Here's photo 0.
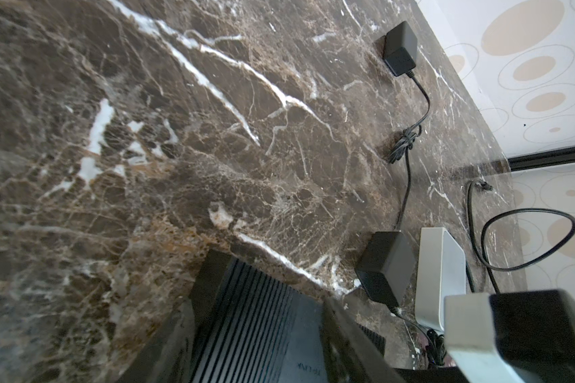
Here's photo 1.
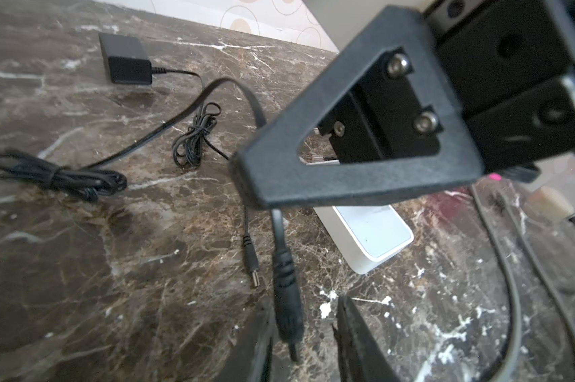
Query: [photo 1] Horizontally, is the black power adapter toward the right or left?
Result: left
